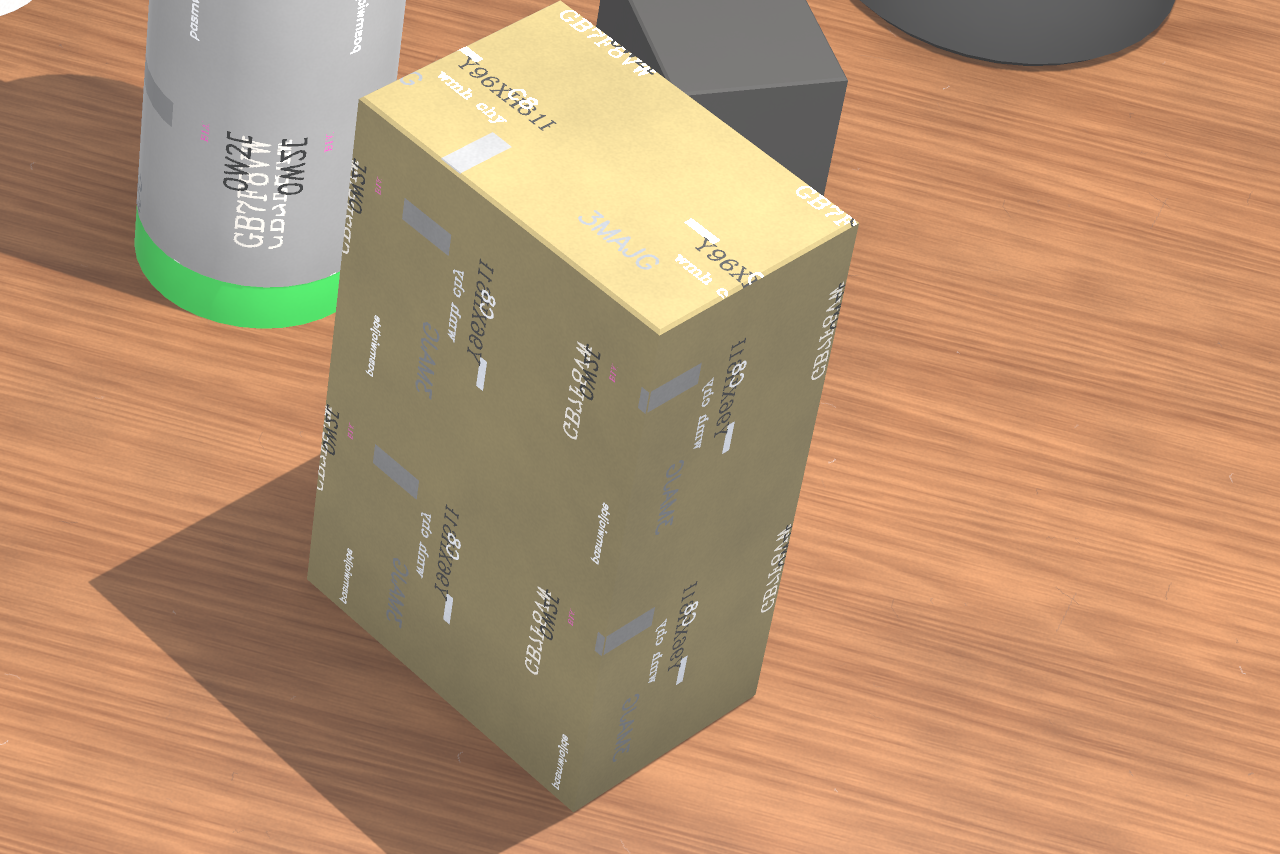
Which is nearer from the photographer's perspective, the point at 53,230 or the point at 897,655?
the point at 897,655

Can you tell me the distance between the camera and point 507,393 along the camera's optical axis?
94.3 cm

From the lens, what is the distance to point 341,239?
110.0 centimetres

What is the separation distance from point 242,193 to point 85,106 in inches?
4.29

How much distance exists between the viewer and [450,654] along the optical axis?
100.8 centimetres

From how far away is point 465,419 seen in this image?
96.0cm

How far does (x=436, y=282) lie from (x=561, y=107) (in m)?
0.05

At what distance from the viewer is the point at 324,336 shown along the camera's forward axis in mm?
1111

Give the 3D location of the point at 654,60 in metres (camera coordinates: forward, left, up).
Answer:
(1.109, -0.004, 0.099)

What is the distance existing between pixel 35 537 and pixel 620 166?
8.09 inches

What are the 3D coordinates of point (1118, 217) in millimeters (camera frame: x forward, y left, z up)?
(1192, -138, 61)

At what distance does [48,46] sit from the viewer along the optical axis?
3.888 feet

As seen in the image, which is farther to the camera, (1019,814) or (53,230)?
(53,230)

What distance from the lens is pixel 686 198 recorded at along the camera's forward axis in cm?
92.5

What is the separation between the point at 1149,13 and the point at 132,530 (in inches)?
14.75

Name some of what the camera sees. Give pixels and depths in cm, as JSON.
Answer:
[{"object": "box", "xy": [570, 396], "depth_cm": 92.5}]

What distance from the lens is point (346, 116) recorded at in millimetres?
1069

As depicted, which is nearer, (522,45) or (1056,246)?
(522,45)
